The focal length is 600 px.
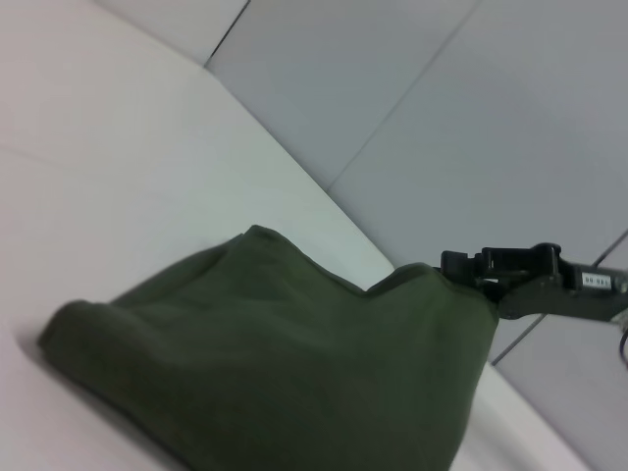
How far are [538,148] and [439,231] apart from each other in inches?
6.85

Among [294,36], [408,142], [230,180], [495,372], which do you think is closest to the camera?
[230,180]

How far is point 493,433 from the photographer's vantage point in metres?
0.574

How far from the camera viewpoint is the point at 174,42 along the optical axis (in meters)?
1.098

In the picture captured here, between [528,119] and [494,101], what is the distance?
0.057m

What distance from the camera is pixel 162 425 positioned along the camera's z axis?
0.256 m

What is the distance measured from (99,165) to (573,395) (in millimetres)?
627

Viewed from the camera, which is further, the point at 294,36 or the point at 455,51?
the point at 294,36

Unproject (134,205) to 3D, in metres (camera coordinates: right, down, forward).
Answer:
(-0.127, -0.025, 0.443)

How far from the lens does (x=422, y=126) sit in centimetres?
91.3

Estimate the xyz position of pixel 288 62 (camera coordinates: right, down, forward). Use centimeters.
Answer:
(-3.2, -31.5, 106.5)

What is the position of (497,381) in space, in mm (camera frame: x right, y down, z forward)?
(241, 179, 760)

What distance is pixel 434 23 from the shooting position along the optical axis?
0.922 m

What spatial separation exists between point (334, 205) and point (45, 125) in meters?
0.558

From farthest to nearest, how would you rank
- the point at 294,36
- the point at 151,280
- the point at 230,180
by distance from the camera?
the point at 294,36, the point at 230,180, the point at 151,280

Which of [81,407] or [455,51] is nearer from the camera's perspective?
[81,407]

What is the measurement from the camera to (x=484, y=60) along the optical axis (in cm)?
87.2

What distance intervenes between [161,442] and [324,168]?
776 mm

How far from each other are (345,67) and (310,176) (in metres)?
0.190

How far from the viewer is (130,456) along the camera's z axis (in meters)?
0.241

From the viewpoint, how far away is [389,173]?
93.4cm

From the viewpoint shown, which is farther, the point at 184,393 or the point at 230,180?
the point at 230,180

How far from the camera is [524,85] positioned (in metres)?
0.836
